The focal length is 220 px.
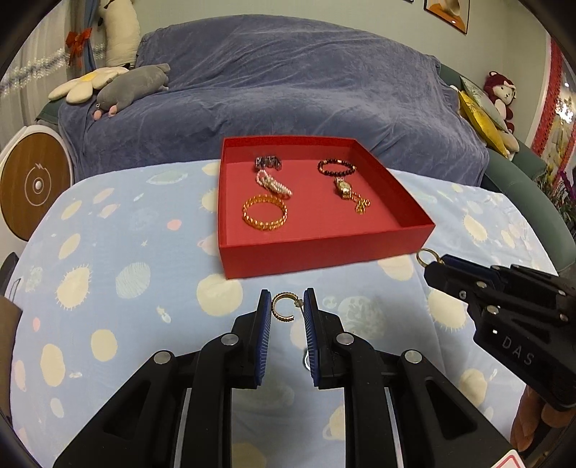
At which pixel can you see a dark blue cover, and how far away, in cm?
[288,90], 81.8 cm

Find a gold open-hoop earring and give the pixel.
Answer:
[282, 307]

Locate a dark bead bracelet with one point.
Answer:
(336, 166)

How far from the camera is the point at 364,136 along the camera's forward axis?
76.6cm

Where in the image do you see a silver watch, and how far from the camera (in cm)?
(268, 162), 35.9 cm

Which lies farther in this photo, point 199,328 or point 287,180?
point 287,180

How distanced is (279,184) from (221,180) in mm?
88

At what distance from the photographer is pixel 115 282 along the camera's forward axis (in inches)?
7.44

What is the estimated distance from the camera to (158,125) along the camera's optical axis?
0.662 meters

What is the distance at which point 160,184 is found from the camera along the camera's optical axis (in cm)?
31.1

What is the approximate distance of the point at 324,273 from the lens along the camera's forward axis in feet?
0.750

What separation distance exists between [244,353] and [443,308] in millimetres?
241

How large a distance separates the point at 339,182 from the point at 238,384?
310 mm

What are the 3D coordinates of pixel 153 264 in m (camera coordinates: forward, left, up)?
(0.212, 0.149, -0.024)

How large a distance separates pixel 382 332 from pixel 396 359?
0.140m

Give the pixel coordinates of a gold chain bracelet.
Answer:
(265, 215)

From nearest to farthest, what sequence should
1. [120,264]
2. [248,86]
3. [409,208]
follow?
[120,264], [409,208], [248,86]

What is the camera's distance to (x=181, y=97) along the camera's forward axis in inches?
28.25

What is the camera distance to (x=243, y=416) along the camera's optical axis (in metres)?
0.129

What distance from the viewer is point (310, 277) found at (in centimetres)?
22.3

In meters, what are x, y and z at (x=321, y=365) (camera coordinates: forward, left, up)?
(0.064, -0.010, -0.040)

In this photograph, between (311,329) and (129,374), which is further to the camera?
(129,374)

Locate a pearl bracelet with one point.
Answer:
(272, 184)
